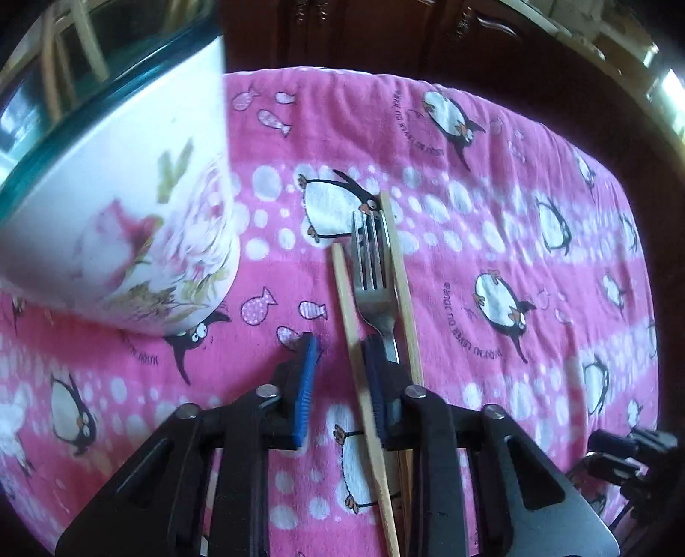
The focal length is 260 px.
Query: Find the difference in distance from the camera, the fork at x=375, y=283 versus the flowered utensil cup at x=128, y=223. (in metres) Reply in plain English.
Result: The depth of the fork at x=375, y=283 minus the depth of the flowered utensil cup at x=128, y=223 comes out to 0.091m.
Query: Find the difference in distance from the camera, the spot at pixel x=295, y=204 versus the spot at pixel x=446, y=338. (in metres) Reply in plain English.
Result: The depth of the spot at pixel x=295, y=204 minus the depth of the spot at pixel x=446, y=338 comes out to 0.023m.
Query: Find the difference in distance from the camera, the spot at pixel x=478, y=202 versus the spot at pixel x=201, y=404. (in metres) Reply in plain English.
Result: The depth of the spot at pixel x=478, y=202 minus the depth of the spot at pixel x=201, y=404 comes out to 0.068m.
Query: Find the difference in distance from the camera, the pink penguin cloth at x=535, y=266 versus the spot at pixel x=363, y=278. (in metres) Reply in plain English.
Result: The depth of the pink penguin cloth at x=535, y=266 minus the depth of the spot at pixel x=363, y=278 comes out to 0.021m.
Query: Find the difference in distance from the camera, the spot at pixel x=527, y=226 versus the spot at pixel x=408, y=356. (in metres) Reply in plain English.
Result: The depth of the spot at pixel x=527, y=226 minus the depth of the spot at pixel x=408, y=356 comes out to 0.048m.
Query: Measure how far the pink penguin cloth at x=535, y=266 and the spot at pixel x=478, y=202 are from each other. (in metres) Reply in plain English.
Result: The straight-line distance between the pink penguin cloth at x=535, y=266 and the spot at pixel x=478, y=202 is 0.066m.
